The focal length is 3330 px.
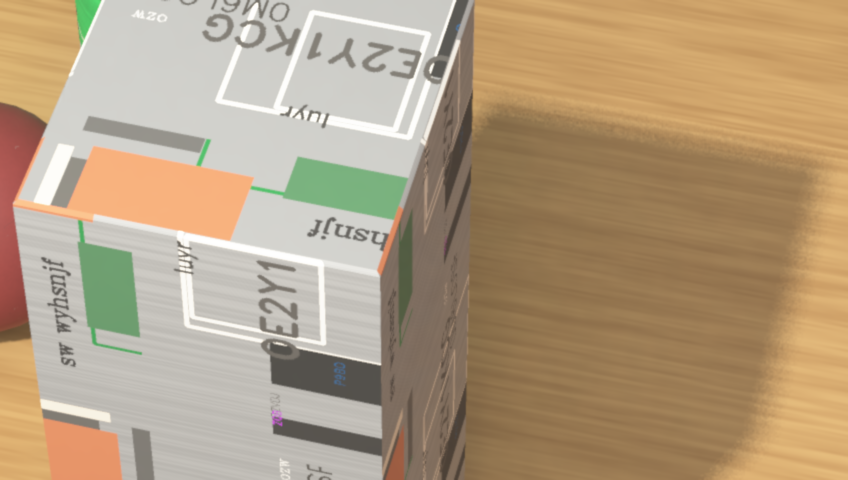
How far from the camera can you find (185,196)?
23.73 inches

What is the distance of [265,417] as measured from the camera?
63.3 centimetres

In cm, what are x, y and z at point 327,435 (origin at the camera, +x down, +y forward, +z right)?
(3.7, 63.3, -1.8)

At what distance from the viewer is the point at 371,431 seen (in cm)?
62.8

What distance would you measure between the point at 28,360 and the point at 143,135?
210 mm

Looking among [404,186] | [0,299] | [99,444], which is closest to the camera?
[404,186]

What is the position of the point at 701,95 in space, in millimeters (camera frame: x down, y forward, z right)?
(-38, 868, 72)

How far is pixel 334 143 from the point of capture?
0.611 metres

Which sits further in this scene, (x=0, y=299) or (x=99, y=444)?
(x=0, y=299)

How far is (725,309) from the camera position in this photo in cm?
82.2

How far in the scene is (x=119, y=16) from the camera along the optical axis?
2.072ft

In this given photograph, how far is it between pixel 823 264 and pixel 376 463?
8.94 inches

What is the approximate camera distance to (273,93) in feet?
2.031

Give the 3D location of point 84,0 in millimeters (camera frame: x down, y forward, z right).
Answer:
(-60, 833, -85)

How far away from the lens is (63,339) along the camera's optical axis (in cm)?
63.0

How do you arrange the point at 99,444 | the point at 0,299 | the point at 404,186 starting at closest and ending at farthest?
the point at 404,186 < the point at 99,444 < the point at 0,299

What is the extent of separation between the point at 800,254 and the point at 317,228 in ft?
0.857

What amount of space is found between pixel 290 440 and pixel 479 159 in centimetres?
22.8

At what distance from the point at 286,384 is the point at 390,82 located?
0.196 ft

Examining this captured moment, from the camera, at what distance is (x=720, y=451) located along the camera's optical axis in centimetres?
79.5

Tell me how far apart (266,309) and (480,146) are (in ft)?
0.837

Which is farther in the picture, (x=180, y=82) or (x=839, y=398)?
(x=839, y=398)
